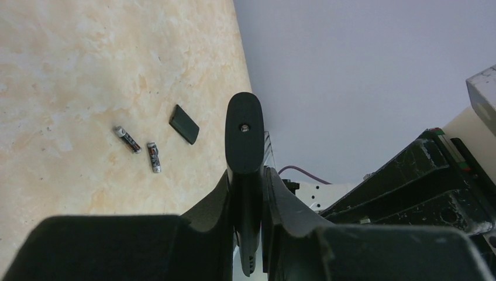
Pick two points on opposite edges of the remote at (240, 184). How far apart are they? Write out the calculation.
Actual span ≈ 1.3 cm
Endpoints: (228, 184), (262, 184)
Span in the image = 262 - 228 = 34 px
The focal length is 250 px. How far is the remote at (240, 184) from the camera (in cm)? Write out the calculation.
Distance from the camera = focal length · actual span / span in the image = 250 · 1.3 / 34 = 9.6 cm
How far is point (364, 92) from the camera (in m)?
0.721
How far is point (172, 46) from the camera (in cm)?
41.3
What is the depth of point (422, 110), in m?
0.696
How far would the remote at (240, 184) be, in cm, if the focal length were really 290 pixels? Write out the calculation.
Distance from the camera = focal length · actual span / span in the image = 290 · 1.3 / 34 = 11.1 cm
